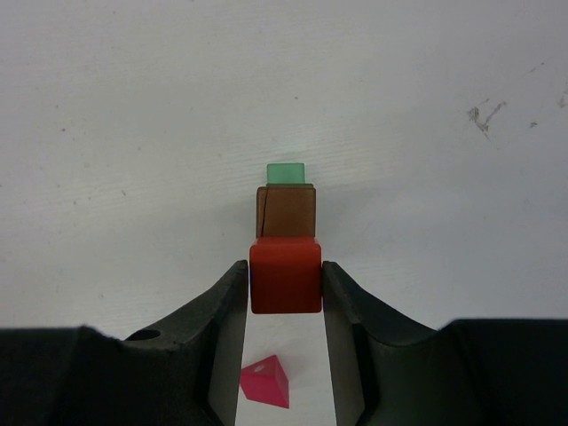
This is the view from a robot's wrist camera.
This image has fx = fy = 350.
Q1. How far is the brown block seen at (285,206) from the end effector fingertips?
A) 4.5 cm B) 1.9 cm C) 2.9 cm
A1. C)

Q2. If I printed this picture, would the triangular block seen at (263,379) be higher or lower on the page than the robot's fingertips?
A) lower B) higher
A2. A)

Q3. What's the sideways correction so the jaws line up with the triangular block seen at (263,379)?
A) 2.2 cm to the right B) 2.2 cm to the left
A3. B)

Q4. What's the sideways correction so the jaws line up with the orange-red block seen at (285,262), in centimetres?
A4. 0.1 cm to the left

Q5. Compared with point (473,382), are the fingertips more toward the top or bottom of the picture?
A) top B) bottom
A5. A)

